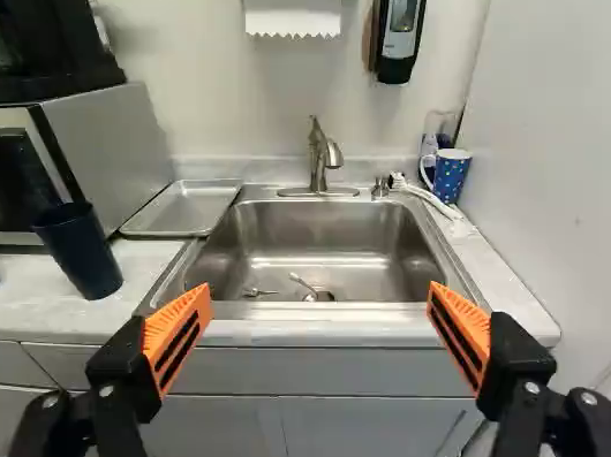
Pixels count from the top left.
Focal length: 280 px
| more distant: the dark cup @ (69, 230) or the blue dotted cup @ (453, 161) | the blue dotted cup |
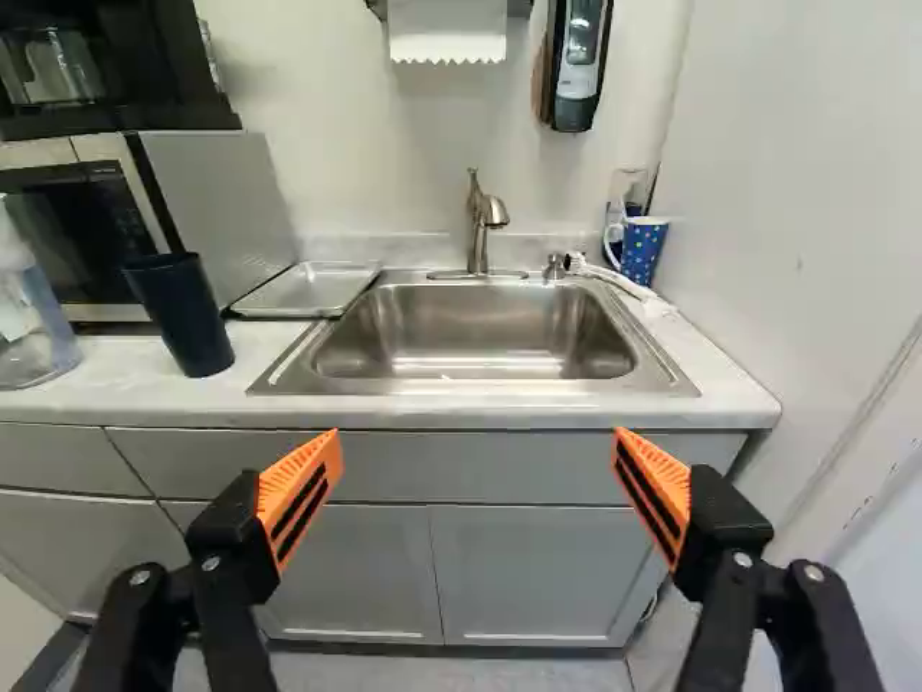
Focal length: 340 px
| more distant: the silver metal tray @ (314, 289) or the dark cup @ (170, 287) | the silver metal tray |
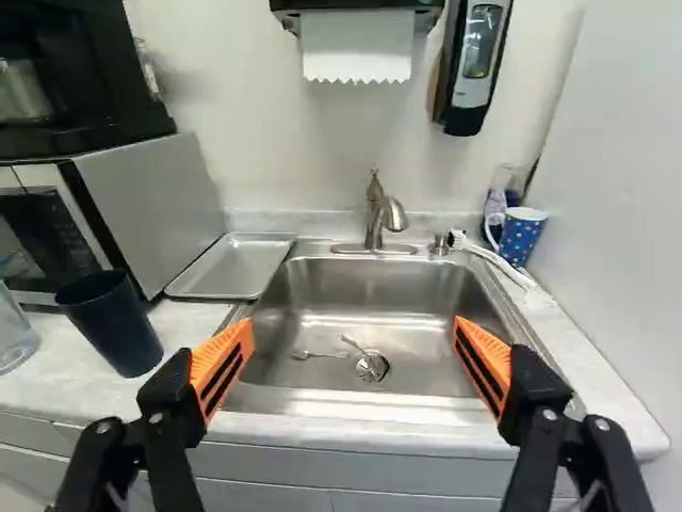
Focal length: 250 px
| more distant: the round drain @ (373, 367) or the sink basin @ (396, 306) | the sink basin |
